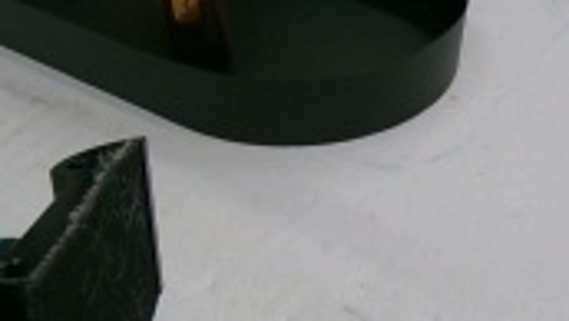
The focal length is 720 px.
closer to viewer point (289, 223) vs point (269, 319) ... Point (269, 319).
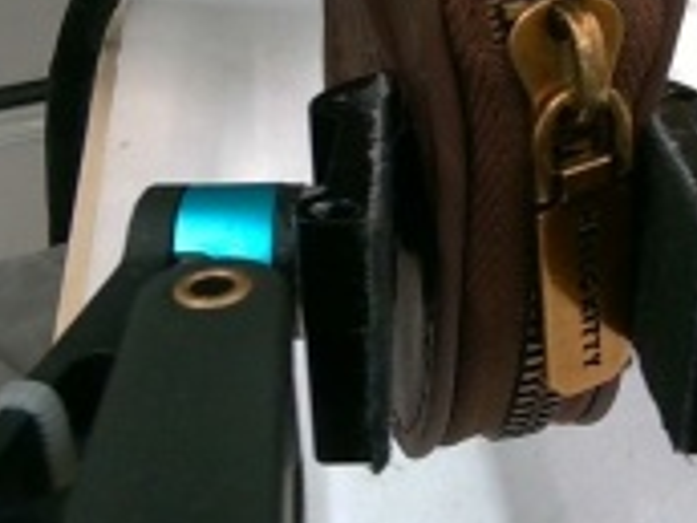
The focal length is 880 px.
closer to viewer point (597, 253) vs point (342, 480) ... Point (597, 253).
